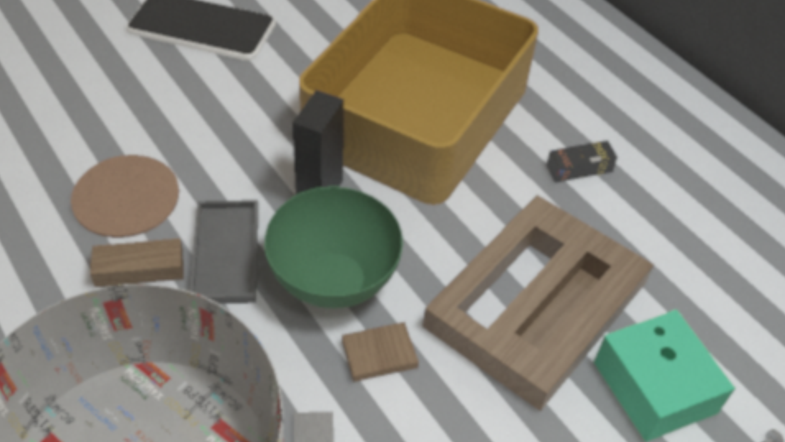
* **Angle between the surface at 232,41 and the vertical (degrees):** 89
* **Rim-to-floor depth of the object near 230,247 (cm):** 0.8
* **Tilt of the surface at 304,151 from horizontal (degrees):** 90
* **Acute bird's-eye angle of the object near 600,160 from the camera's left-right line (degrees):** 16
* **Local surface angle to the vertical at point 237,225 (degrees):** 90
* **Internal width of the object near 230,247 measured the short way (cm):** 5.2
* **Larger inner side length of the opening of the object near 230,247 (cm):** 10.5
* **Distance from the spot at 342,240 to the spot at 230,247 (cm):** 10.4
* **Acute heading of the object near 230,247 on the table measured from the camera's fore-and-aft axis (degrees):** 7
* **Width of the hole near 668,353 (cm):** 1.3
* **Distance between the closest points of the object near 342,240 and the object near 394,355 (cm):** 2.2
